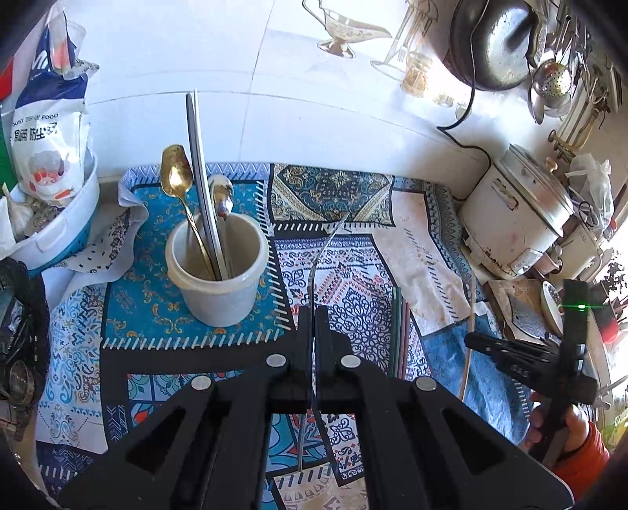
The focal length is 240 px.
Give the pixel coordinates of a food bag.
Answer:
[46,156]

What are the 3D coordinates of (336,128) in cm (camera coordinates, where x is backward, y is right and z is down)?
(-34.4, 3.4, -19.6)

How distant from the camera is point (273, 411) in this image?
0.219 ft

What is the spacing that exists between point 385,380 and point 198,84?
0.35m

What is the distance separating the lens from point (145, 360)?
18.7 cm

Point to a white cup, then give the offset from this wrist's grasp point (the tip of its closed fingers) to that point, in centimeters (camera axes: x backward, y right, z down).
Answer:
(218, 290), offset (-4.3, -7.4, -0.6)

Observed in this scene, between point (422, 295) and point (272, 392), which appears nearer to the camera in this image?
point (272, 392)

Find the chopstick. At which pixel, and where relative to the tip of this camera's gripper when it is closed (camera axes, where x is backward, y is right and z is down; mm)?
(472,315), offset (-218, 279, 76)

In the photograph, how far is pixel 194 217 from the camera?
20.9 cm

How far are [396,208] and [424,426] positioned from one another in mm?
465

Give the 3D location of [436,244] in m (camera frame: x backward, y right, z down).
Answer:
(-0.469, 0.261, -0.017)

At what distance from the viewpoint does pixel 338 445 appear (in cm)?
19.1

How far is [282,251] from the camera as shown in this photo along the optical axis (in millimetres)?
336

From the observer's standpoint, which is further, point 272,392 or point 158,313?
point 158,313

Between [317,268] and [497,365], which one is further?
[317,268]

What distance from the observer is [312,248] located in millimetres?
355

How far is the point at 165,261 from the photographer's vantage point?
10.52 inches

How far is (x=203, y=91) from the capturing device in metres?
0.24

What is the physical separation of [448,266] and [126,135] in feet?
1.99

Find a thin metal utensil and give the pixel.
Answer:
(311, 282)

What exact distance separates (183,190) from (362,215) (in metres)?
0.33

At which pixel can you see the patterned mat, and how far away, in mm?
(156, 309), 227 mm

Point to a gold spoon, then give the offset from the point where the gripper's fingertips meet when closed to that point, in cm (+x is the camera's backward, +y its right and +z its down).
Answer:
(176,173), offset (-4.5, -11.9, -10.3)
